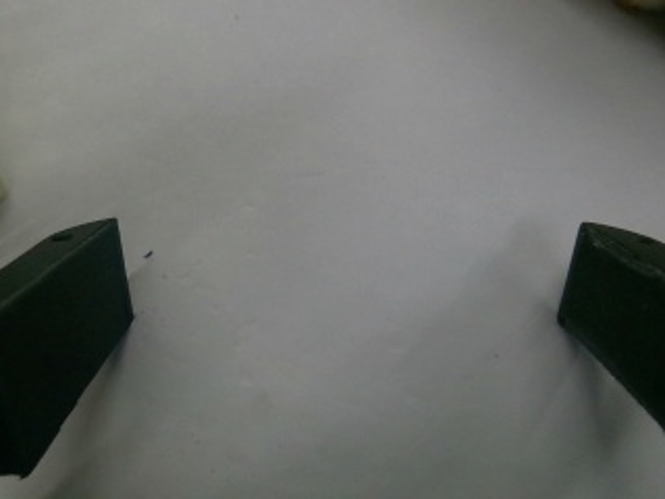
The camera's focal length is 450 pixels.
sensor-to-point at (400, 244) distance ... 10.5 cm.
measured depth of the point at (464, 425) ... 9.0 cm.
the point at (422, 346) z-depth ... 9.6 cm.
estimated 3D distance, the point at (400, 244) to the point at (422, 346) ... 2.4 cm.
